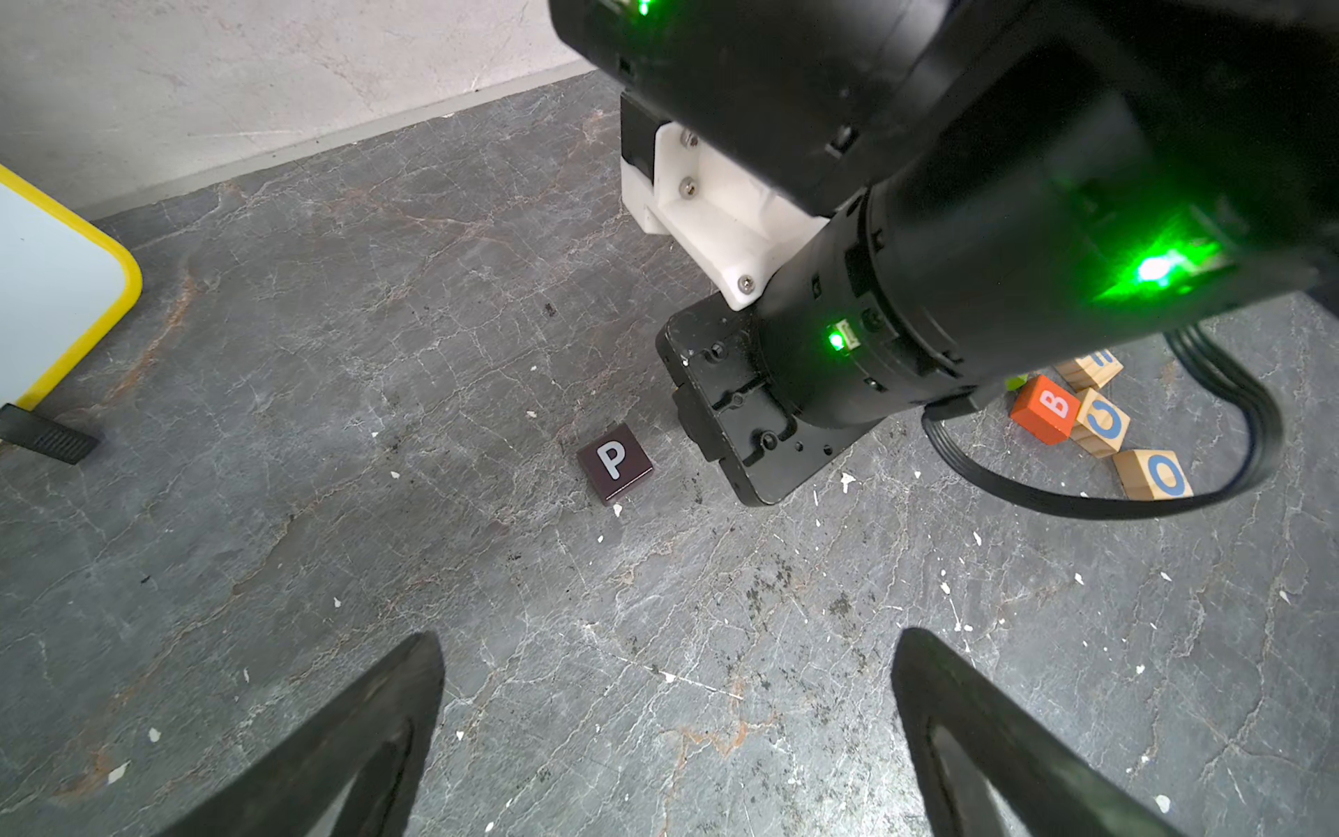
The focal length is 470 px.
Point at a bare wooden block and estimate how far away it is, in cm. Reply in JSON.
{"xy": [1099, 431], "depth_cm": 29.3}
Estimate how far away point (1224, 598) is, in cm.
27.7
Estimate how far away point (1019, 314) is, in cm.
8.6
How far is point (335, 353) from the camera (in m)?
0.257
